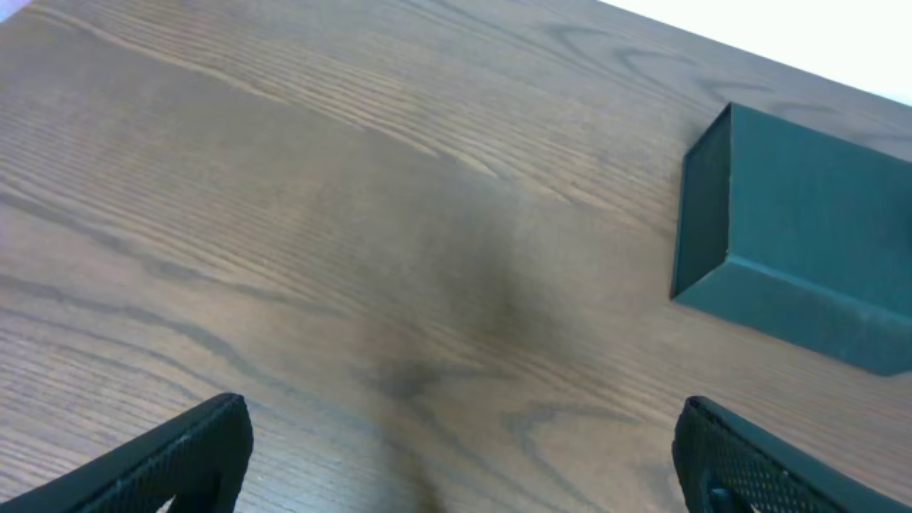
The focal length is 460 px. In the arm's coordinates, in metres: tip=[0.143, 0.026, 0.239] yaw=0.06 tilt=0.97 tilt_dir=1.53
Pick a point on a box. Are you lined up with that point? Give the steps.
Box: at (793, 255)
Where the gripper would land if lowered straight down: (399, 482)
Gap right in the image ≈ 0.278 m
Gap up in the image ≈ 0.155 m
Image right, in the arm's axes = (cos(yaw), sin(yaw)) = (cos(0.06), sin(0.06)) = (0.998, 0.060)
Image up, in the arm's axes = (-sin(yaw), cos(yaw)) = (-0.060, 0.998)
Move = gap right × image right + gap up × image up = 0.278 × (0.998, 0.060) + 0.155 × (-0.060, 0.998) = (0.268, 0.171) m
Target = tip + move = (0.143, 0.026) + (0.268, 0.171) = (0.411, 0.197) m
Length of the move = √(0.268² + 0.171²) = 0.318 m
Lined up (within 0.02 m)? 0.318 ≥ 0.02, so no
